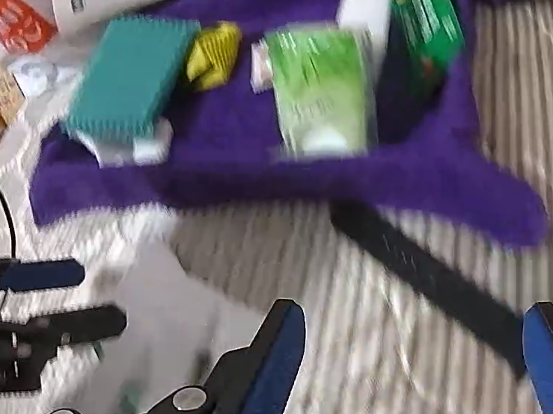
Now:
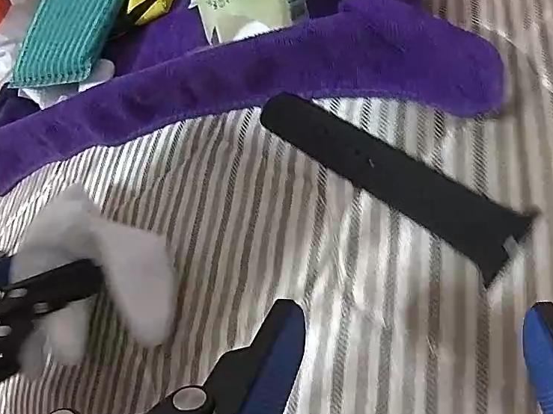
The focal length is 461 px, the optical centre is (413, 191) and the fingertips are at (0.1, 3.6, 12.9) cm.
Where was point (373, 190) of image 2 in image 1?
[431, 297]
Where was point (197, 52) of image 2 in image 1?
[281, 160]
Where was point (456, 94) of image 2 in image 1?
[504, 228]
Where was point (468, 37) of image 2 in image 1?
[521, 185]
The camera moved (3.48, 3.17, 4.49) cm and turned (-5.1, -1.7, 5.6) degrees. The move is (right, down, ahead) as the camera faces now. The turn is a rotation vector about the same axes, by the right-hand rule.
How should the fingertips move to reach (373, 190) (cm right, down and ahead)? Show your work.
Same point in image 1: (431, 297)
Lens distortion: small
Without the rotation = (431, 297) rotated by (5.1, 1.7, -5.6) degrees = (452, 252)
Shift in x = 452 - 373 = 79 px
Pixels from centre = 452 - 413 = 39 px
Depth = (focal length * move right - pixels from centre * move ahead) / shift = (461 * 3.48 - 39 * 4.49) / 79 = (1604.28 - 175.11) / 79 = 1429.17 / 79 = 18.1 cm
Right of the camera = (x - centre x) * depth / focal length = (373 - 413) * 18.1 / 461 = -1.6 cm
Down from the camera = (y - centre y) * depth / focal length = (190 - 191) * 18.1 / 461 = 0.0 cm
From the fingertips = (right, down, depth) - fingertips = (-1.6, 0.0, 18.1) - (0.1, 3.6, 12.9) = (-1.7, -3.6, 5.2) cm
Would closing now pinch that exact spot? no
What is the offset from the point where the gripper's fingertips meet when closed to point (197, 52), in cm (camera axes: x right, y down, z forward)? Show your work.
Same point in image 1: (281, 160)
Lens distortion: too large to triangulate
Depth ~ 19.1 cm
Right of the camera ~ -10.1 cm
Down from the camera ~ -6.5 cm
From the fingertips = (right, down, depth) - fingertips = (-10.1, -6.5, 19.1) - (0.1, 3.6, 12.9) = (-10.2, -10.1, 6.2) cm
Would closing now pinch that exact spot? no
